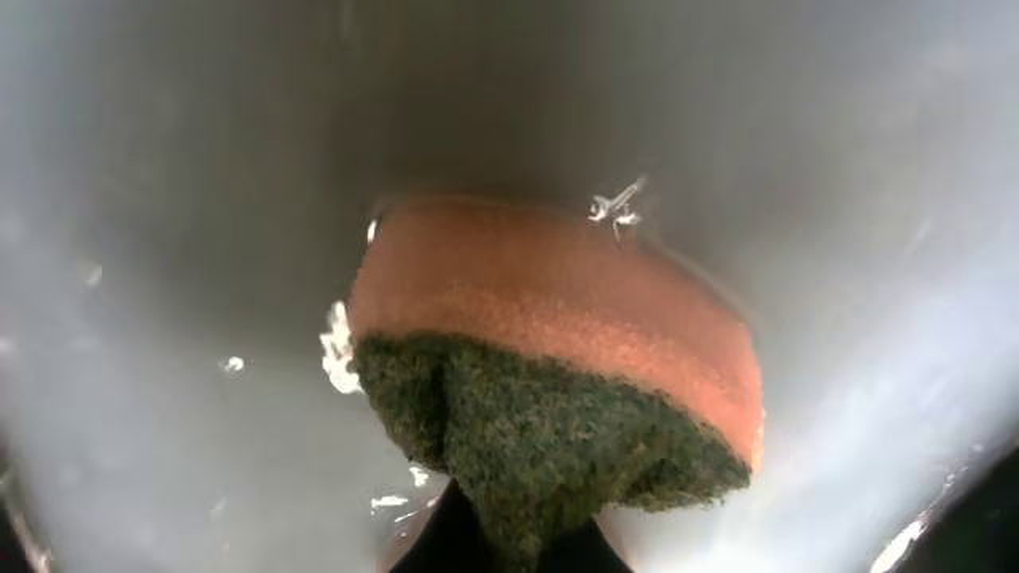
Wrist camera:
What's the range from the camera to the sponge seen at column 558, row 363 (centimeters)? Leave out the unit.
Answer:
6.3
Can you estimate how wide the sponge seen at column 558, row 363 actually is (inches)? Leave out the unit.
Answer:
1.9
